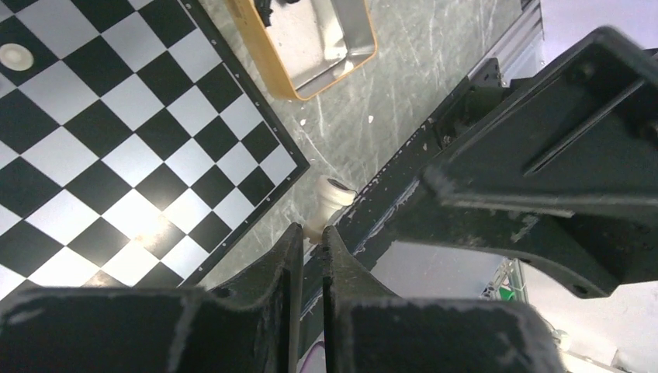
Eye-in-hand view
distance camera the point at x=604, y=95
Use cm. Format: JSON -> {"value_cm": 11.8}
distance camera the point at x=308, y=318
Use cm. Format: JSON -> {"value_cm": 44.7}
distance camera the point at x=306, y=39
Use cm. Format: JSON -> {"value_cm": 35.5}
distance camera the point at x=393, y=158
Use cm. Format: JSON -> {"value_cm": 48.7}
